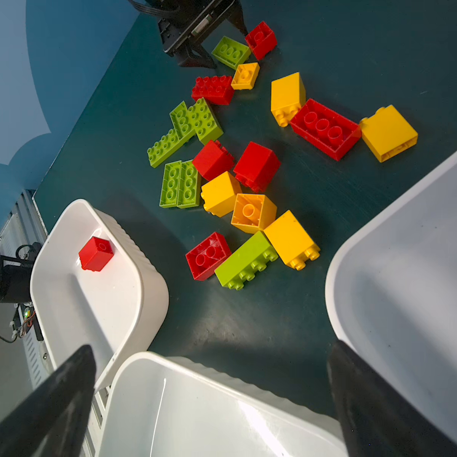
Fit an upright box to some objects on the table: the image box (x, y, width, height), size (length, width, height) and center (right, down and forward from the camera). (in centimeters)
yellow toy brick: [264, 210, 56, 61]; [4.3, 3.1, 3.1]; [6.4, 1.3, 25.7] cm
yellow toy brick: [360, 105, 58, 58]; [4.0, 3.4, 1.5]; [14.6, -8.2, 24.8] cm
green toy brick: [215, 231, 63, 59]; [6.2, 2.5, 3.1]; [2.1, 3.3, 27.4] cm
yellow toy brick: [271, 73, 35, 54]; [4.1, 3.5, 3.1]; [7.2, -13.6, 29.6] cm

